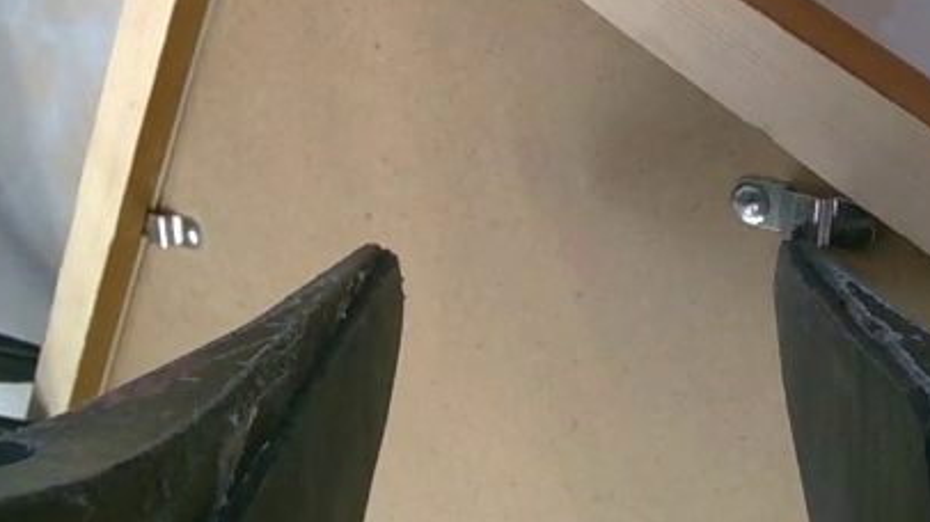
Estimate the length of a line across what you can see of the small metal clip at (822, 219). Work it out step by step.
Physical span ≈ 2.3 cm
Edges: (731, 195), (875, 234)
Span in pixels = sqrt((875 - 731)^2 + (234 - 195)^2) = 149 px
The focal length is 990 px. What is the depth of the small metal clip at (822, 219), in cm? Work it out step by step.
Distance from the camera = focal length * physical span / span in pixels = 990 * 2.3 / 149 = 15.3 cm
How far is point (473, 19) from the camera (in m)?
0.18
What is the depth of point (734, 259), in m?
0.17
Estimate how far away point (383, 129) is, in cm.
19.6
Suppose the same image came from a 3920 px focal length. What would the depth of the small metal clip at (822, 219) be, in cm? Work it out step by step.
Distance from the camera = focal length * physical span / span in pixels = 3920 * 2.3 / 149 = 60.5 cm
